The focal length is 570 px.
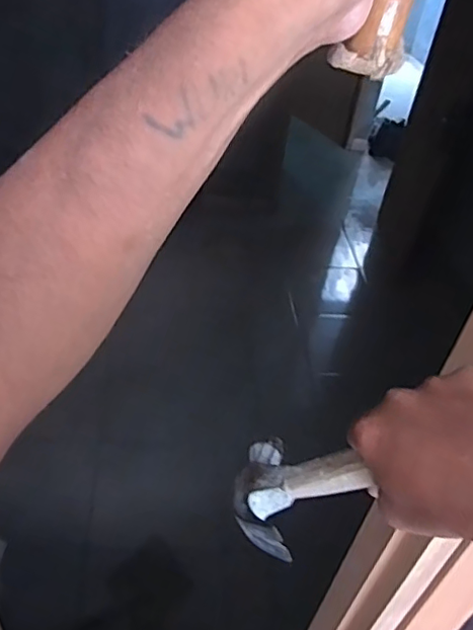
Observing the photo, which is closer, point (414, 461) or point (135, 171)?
point (135, 171)

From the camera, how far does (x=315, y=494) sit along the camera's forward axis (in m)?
0.397

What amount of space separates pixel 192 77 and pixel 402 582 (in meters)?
0.577

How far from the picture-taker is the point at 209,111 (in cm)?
24.2

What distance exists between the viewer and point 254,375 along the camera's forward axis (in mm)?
2930

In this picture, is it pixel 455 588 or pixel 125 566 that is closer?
pixel 455 588

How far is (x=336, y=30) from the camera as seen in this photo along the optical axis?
10.16 inches

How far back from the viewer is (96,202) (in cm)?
23.8

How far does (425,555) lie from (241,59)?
1.707ft

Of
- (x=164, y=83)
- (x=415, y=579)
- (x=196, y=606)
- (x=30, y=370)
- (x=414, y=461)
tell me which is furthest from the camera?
(x=196, y=606)

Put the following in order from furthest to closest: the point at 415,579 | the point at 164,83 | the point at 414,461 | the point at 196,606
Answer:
the point at 196,606, the point at 415,579, the point at 414,461, the point at 164,83

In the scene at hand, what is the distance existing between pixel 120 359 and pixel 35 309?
272.6 cm

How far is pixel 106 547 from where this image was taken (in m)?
1.970

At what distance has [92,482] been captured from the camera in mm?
2129

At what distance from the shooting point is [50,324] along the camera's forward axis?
25.2 cm

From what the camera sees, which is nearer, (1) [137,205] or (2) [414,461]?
(1) [137,205]

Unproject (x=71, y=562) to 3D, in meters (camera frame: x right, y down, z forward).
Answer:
(-0.601, 0.902, 1.951)

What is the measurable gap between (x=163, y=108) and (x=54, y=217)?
6.3 cm

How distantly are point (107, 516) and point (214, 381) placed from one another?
959 millimetres

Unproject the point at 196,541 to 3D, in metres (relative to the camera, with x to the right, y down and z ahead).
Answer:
(-0.141, 0.812, 1.960)

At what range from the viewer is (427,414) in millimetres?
336

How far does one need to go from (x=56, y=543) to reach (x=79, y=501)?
173 millimetres

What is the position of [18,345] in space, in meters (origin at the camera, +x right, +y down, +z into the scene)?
(-0.098, 0.014, 0.249)
